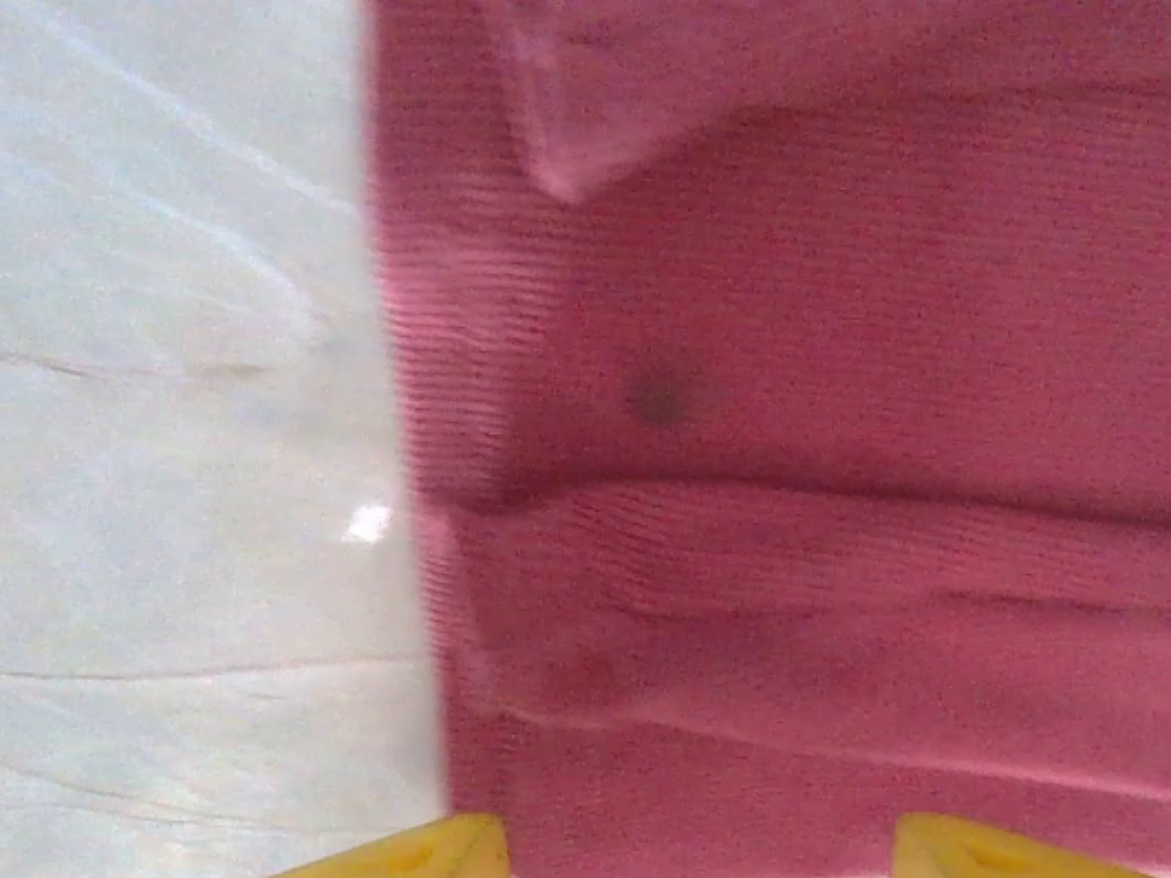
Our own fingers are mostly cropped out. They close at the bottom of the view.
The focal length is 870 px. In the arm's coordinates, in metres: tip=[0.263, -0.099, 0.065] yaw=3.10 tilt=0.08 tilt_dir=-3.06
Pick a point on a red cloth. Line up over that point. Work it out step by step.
Red cloth: pixel (909, 402)
Spot straight below the gripper: (674, 630)
Offset right in the picture ≈ 0.035 m
Offset up in the picture ≈ 0.034 m
Picture right, in the arm's axes = (cos(yaw), sin(yaw)) = (cos(3.10), sin(3.10)) = (-0.999, 0.042)
Picture up, in the arm's axes = (-sin(yaw), cos(yaw)) = (-0.042, -0.999)
Move = offset right × picture right + offset up × picture up = 0.035 × (-0.999, 0.042) + 0.034 × (-0.042, -0.999) = (-0.036, -0.032) m
Target = tip + move = (0.263, -0.099) + (-0.036, -0.032) = (0.227, -0.131) m
Length of the move = √((-0.036)² + (-0.032)²) = 0.048 m
Lined up before moving (within 0.02 m)? 0.048 ≥ 0.02, so no
